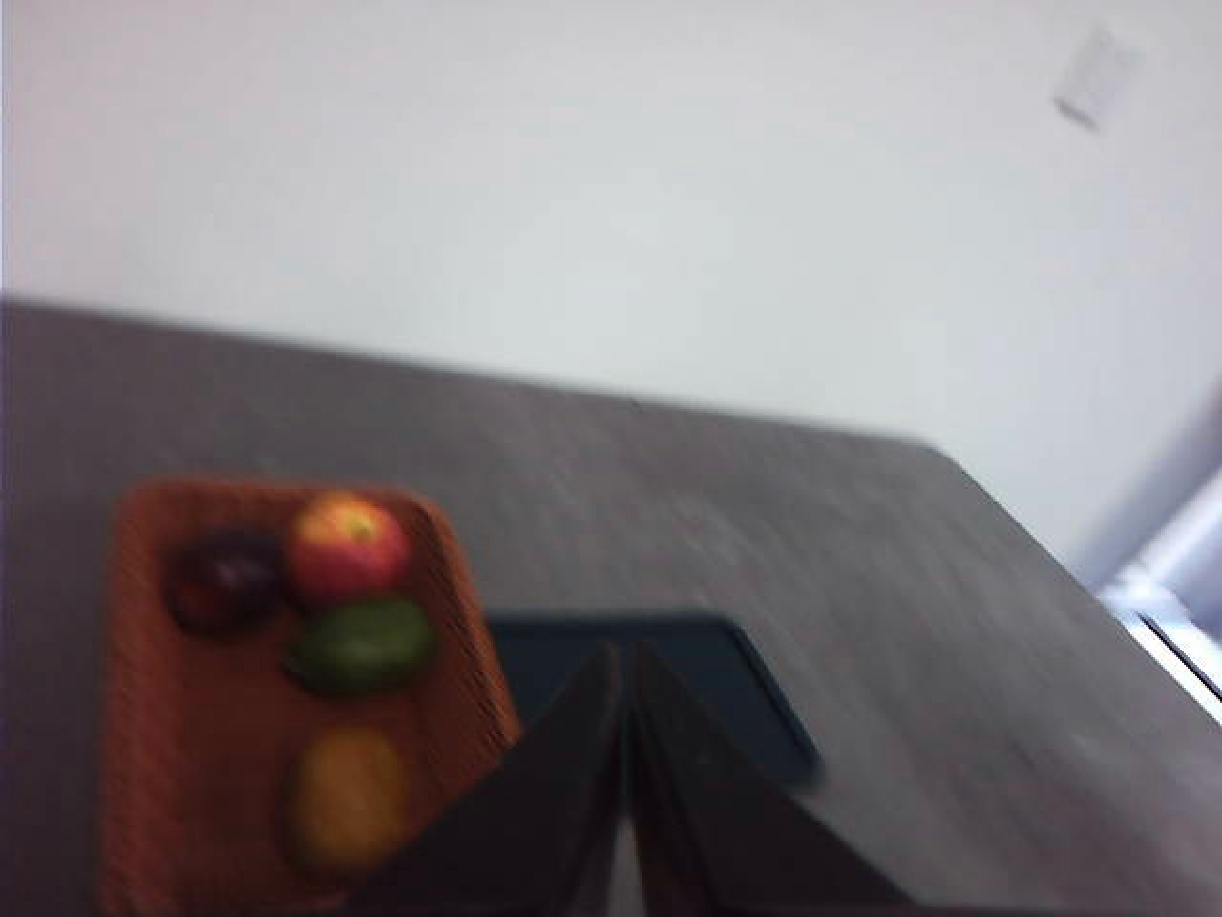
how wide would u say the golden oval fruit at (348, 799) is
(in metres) Around 0.057 m across.
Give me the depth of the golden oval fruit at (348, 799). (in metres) Estimated at 0.411 m.
